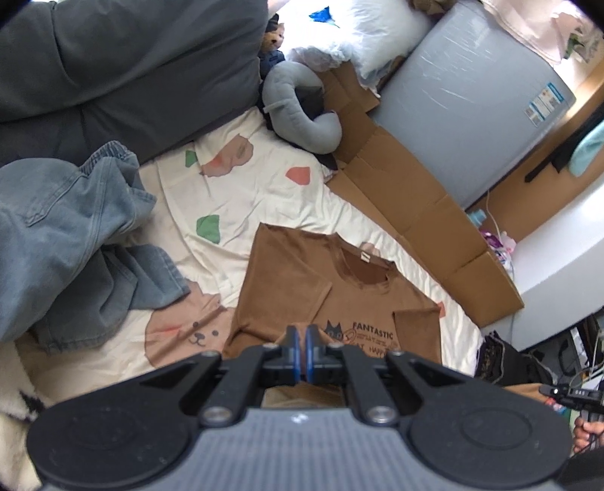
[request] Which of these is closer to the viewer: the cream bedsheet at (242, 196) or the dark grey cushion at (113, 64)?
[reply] The dark grey cushion
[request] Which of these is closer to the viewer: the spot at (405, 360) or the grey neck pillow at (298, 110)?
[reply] The spot at (405, 360)
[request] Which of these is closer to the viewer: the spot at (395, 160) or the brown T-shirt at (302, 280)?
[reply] The brown T-shirt at (302, 280)
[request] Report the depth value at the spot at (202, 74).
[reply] About 45.9 centimetres
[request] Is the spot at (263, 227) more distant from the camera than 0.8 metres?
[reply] Nope
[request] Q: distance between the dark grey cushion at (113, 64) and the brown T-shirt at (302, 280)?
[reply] About 56.0 centimetres
